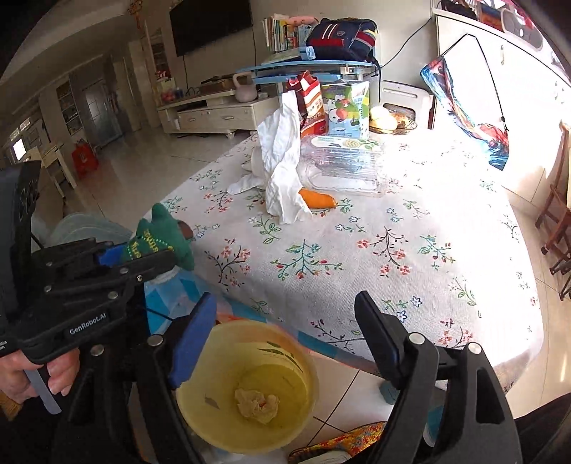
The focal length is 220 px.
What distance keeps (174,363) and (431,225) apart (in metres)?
0.238

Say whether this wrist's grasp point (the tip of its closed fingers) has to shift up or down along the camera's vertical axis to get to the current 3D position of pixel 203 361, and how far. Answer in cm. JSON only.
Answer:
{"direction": "down", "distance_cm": 17.2}

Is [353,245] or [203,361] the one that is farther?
[203,361]

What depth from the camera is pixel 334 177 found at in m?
0.268

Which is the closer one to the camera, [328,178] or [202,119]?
[328,178]

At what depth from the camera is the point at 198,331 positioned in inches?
3.42

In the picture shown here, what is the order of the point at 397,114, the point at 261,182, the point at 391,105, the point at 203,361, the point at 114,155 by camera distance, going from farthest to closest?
the point at 114,155 → the point at 391,105 → the point at 397,114 → the point at 203,361 → the point at 261,182

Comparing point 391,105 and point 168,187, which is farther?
point 168,187

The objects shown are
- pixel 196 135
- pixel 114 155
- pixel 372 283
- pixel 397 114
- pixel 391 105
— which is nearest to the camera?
pixel 372 283

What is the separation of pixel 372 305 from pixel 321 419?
47.8 centimetres

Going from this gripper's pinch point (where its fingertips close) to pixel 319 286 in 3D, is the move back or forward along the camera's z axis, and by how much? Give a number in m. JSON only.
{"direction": "forward", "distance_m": 0.031}

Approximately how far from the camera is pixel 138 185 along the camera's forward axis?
1.414 meters

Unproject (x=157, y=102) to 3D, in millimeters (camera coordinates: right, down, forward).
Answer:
(-1641, -1766, 2052)

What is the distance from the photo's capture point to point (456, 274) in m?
0.145

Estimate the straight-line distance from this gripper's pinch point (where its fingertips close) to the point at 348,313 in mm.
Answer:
51

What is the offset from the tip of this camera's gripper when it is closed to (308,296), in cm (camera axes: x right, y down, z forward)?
(1.6, 0.6, 3.2)

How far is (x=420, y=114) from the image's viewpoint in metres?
0.880

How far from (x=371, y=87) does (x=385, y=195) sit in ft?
3.682

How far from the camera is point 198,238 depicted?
21.4cm

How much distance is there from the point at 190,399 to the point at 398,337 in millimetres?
341

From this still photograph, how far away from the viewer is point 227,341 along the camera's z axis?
346 mm

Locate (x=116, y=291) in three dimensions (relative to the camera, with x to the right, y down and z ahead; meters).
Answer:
(-0.097, 0.030, 0.096)

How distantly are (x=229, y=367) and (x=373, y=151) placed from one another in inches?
18.10

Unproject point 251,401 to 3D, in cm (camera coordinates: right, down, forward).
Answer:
(-7.9, 37.1, 40.2)

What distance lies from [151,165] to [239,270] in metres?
1.975

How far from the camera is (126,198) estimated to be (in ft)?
4.276

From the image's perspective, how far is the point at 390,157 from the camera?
0.303 m
